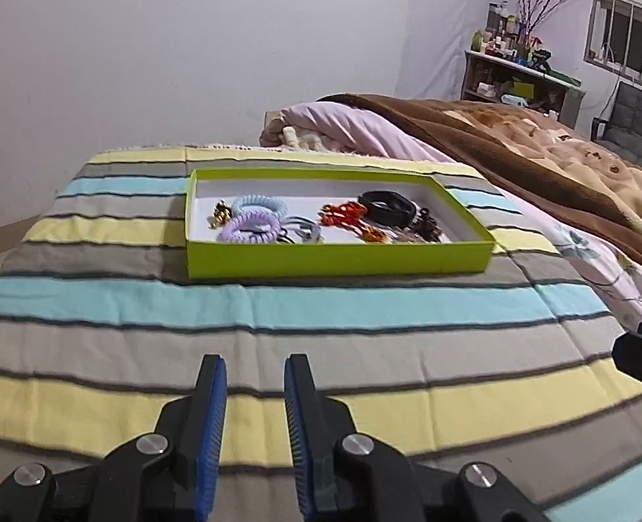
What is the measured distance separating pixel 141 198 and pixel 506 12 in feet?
9.466

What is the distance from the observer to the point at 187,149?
532 mm

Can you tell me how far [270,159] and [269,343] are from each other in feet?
1.087

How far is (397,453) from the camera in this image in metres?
0.077

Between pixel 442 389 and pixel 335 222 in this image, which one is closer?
pixel 442 389

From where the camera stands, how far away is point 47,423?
6.89 inches

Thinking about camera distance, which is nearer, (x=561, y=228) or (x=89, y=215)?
(x=89, y=215)

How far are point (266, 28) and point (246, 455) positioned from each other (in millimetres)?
1526

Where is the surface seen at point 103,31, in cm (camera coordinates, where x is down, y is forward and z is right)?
(-72.7, 97.8, -64.9)

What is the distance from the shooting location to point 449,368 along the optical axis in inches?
10.53

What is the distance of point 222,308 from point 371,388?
119 mm

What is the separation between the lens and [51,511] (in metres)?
0.053

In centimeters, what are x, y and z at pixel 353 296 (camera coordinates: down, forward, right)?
(2.8, 31.9, 2.6)

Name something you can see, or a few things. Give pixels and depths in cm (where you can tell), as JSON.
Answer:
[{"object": "striped blanket", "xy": [264, 322], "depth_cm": 27.8}, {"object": "lime-green tray", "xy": [330, 260], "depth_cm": 32.1}, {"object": "purple coil hair tie", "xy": [251, 227]}, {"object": "black band", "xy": [386, 203]}, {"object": "red knotted ornament", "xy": [346, 215], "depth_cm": 40.8}]

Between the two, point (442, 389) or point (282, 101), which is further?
point (282, 101)

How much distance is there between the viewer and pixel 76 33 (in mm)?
926

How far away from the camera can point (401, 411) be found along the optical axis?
232 millimetres

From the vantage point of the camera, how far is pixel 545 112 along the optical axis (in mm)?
2120
